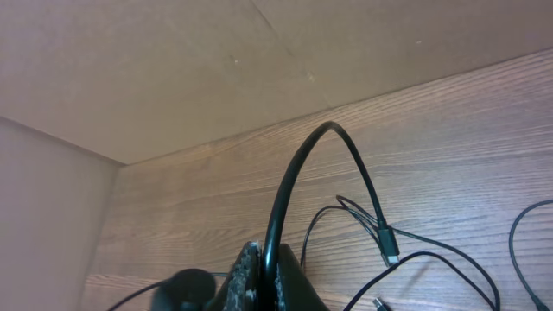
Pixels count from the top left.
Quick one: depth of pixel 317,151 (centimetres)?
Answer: approximately 61.2 centimetres
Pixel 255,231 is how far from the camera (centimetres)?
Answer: approximately 62.3 centimetres
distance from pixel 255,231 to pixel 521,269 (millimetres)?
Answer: approximately 449 millimetres
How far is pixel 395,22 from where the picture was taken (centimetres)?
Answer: approximately 42.1 centimetres
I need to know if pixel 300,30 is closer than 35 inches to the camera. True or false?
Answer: true
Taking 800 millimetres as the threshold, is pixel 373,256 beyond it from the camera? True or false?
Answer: false
